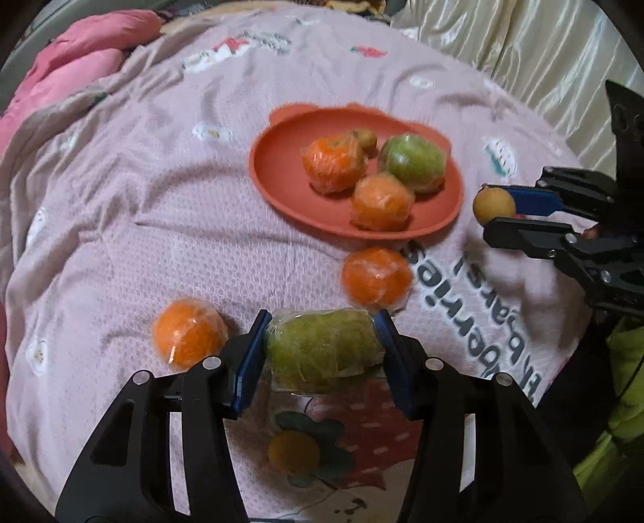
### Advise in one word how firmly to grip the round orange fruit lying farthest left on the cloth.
Gently

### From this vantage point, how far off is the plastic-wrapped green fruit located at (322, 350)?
0.086 meters.

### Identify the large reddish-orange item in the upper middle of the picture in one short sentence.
It is a plate with fruit on it.

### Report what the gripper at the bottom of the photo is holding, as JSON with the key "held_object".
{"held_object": "green fruit wrapped in clear plastic"}

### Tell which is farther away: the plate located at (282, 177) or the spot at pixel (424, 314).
The plate located at (282, 177).

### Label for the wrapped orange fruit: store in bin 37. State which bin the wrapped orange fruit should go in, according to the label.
Bin 37

